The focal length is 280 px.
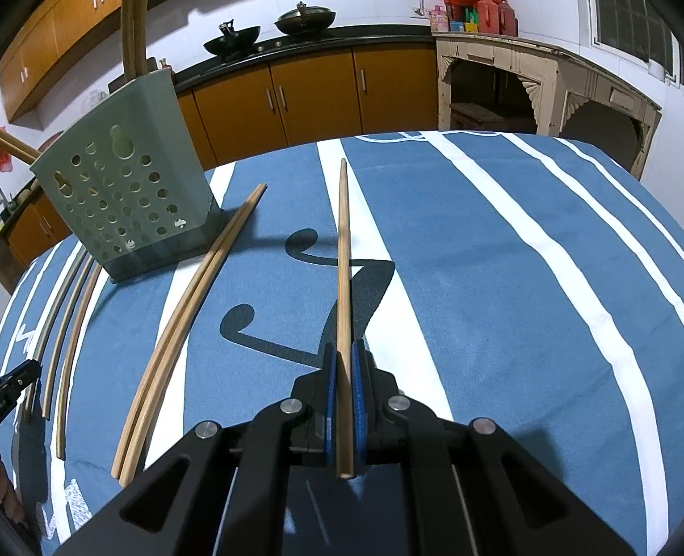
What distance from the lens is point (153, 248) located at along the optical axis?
0.616 feet

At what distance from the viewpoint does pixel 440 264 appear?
0.539ft

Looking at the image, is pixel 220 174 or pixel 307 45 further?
pixel 307 45

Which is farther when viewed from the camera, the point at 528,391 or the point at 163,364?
the point at 163,364

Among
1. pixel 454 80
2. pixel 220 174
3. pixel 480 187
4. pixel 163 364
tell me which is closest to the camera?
pixel 163 364

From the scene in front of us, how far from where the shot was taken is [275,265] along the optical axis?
0.181m

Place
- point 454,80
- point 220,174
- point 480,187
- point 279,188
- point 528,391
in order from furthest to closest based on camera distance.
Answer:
1. point 454,80
2. point 220,174
3. point 279,188
4. point 480,187
5. point 528,391

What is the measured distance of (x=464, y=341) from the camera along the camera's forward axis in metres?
0.128

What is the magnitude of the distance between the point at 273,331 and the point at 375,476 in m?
0.092

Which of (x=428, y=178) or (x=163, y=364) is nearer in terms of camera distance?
(x=163, y=364)

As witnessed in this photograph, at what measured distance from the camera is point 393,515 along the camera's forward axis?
0.259 feet

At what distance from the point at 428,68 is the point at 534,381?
144.9cm

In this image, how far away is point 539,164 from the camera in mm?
250

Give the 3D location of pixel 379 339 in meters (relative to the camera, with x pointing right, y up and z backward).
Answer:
(0.019, -0.031, -0.136)

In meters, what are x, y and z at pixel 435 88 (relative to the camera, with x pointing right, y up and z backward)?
(0.473, 0.964, -1.101)

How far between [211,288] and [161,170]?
9.0 cm

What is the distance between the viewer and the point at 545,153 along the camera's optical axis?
275 mm

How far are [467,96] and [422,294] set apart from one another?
145.3cm

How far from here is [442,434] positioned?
0.209 ft

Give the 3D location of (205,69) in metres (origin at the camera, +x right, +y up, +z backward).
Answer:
(-0.872, 1.329, -1.213)

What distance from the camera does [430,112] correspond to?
1.208m

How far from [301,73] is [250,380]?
1.323 m

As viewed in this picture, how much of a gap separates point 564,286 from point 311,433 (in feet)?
0.571
